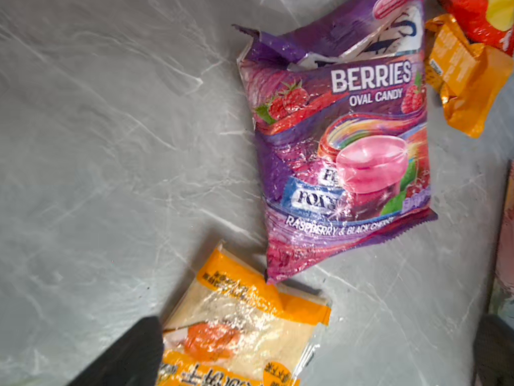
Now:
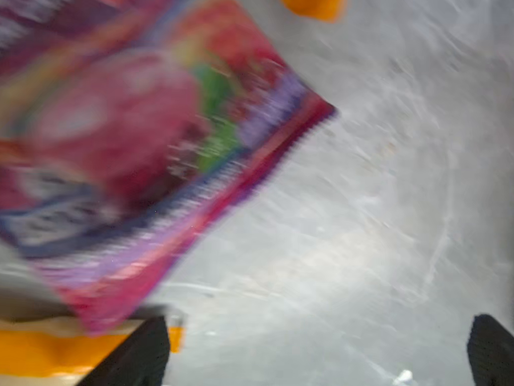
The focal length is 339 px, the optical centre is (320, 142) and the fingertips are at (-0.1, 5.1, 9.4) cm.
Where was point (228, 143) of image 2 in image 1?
[397, 204]
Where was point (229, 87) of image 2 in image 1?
[414, 176]
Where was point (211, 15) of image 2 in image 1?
[423, 137]
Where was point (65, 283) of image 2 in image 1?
[294, 240]
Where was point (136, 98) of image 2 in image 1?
[387, 159]
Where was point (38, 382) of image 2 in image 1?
[270, 319]
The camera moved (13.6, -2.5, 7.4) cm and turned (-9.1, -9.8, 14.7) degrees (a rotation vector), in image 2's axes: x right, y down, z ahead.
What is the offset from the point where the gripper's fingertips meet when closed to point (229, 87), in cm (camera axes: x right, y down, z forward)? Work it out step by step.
Same point in image 1: (414, 176)
Lens distortion: small
With the camera's turn undone = (414, 176) rotated by (9.1, 9.8, -14.7) degrees = (479, 88)
Parallax in x = 479 - 229 = 250 px
Pixels from centre = 479 - 320 = 159 px
Depth = (focal length · move right - pixels from centre · move ahead) / parallax = (339 · 13.6 - 159 · 7.4) / 250 = (4610.4 - 1176.6) / 250 = 3433.8 / 250 = 13.7 cm
Right of the camera = (x - centre x) · depth / focal length = (229 - 320) · 13.7 / 339 = -3.7 cm
Down from the camera = (y - centre y) · depth / focal length = (87 - 142) · 13.7 / 339 = -2.2 cm
From the fingertips = (right, down, depth) - fingertips = (-3.7, -2.2, 13.7) - (-0.1, 5.1, 9.4) = (-3.6, -7.3, 4.3) cm
Would closing now pinch that exact spot? no
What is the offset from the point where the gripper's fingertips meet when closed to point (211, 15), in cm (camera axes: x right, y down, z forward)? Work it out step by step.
Same point in image 1: (423, 137)
Lens distortion: small
With the camera's turn undone = (423, 137) rotated by (9.1, 9.8, -14.7) degrees = (481, 44)
Parallax in x = 481 - 211 = 270 px
Pixels from centre = 481 - 320 = 161 px
Depth = (focal length · move right - pixels from centre · move ahead) / parallax = (339 · 13.6 - 161 · 7.4) / 270 = (4610.4 - 1191.4) / 270 = 3419 / 270 = 12.7 cm
Right of the camera ≈ -4.1 cm
Down from the camera ≈ -4.4 cm
From the fingertips = (right, down, depth) - fingertips = (-4.1, -4.4, 12.7) - (-0.1, 5.1, 9.4) = (-4.0, -9.5, 3.3) cm
Would closing now pinch that exact spot? no
